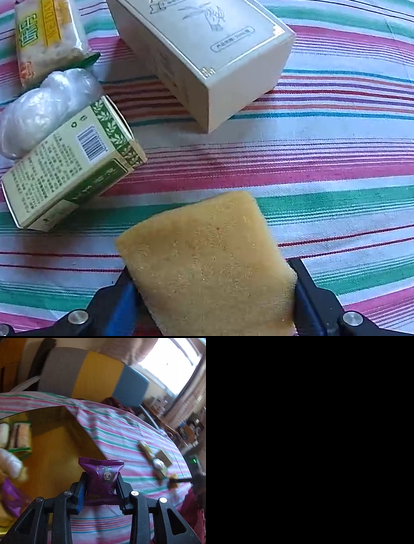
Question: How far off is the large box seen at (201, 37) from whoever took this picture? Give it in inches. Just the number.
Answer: 3.9

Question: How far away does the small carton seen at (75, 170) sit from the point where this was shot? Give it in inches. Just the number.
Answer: 4.2

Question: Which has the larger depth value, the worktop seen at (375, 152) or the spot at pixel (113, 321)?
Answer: worktop seen at (375, 152)

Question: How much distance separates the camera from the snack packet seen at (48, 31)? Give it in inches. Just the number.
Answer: 5.5

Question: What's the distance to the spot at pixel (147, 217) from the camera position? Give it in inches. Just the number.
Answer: 5.1

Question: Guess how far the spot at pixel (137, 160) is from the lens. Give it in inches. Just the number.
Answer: 4.9

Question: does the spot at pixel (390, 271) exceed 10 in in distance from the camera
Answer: Nope.

